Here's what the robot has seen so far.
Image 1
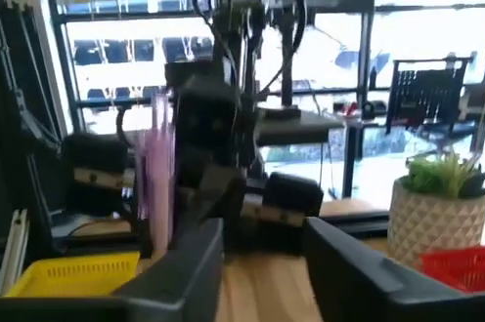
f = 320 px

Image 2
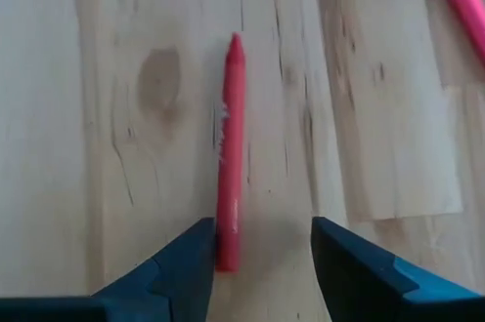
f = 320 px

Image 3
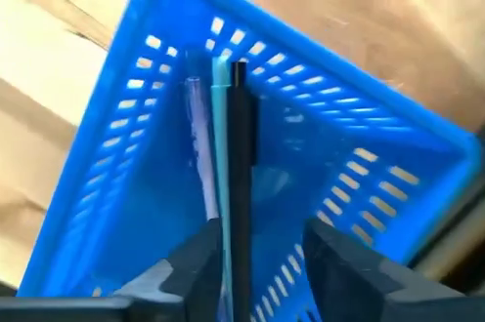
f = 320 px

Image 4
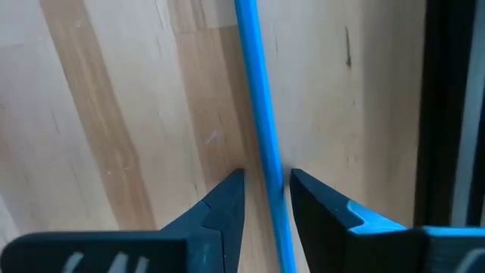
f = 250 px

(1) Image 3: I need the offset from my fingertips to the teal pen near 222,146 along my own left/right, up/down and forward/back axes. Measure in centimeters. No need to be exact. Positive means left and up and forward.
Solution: 2, 2, 2
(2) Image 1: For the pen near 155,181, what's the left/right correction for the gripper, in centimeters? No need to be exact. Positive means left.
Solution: 6
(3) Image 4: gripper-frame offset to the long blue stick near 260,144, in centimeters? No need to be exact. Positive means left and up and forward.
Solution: 0, 2, 0
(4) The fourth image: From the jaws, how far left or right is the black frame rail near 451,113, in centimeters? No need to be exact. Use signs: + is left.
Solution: -7
